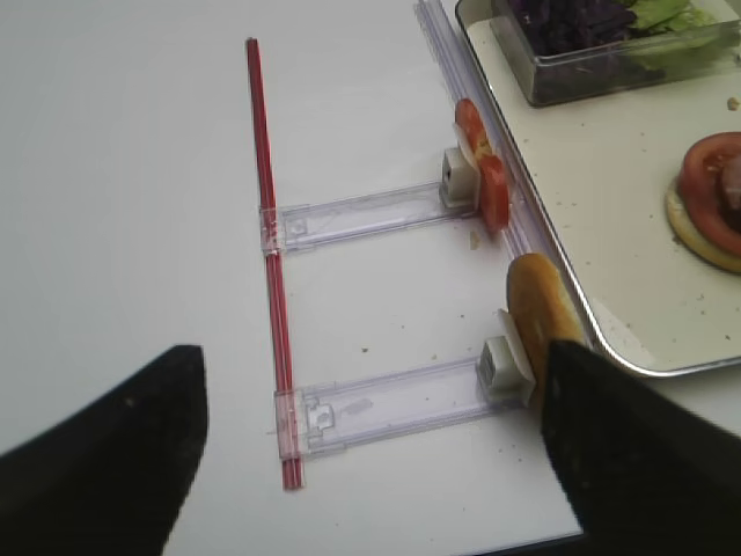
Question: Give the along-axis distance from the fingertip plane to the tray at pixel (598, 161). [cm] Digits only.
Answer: 30.8

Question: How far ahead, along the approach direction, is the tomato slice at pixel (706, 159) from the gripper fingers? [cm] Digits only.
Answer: 26.6

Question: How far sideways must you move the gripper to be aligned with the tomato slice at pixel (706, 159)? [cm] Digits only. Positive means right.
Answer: 22.1

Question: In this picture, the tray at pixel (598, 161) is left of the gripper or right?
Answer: right

